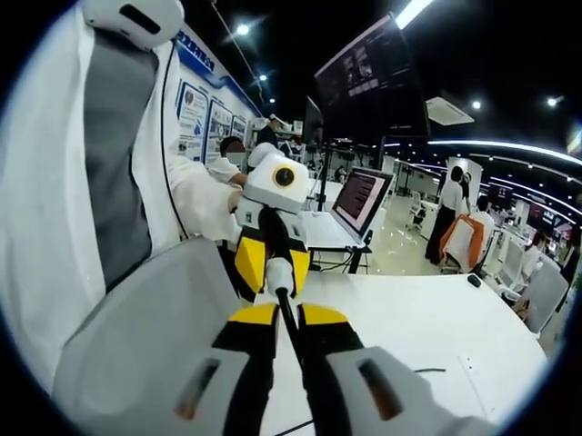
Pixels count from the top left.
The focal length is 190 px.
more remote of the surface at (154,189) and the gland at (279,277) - the surface at (154,189)
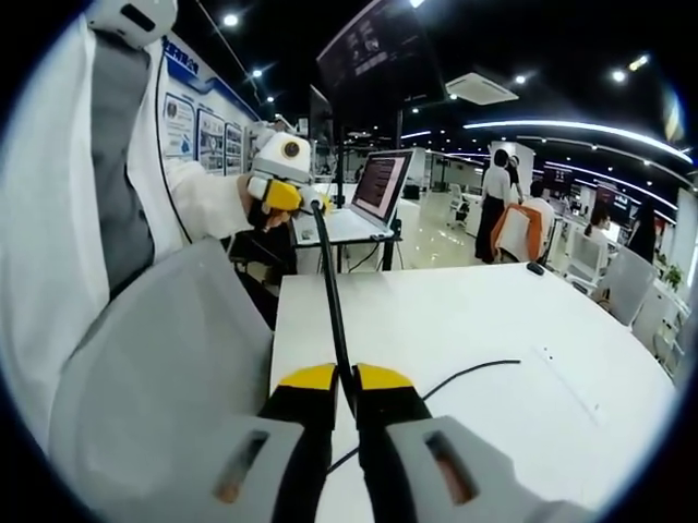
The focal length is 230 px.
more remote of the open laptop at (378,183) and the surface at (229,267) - the open laptop at (378,183)
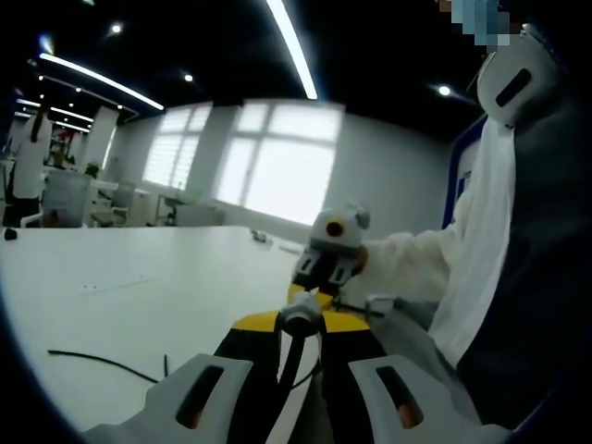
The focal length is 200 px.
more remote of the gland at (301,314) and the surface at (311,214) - the surface at (311,214)
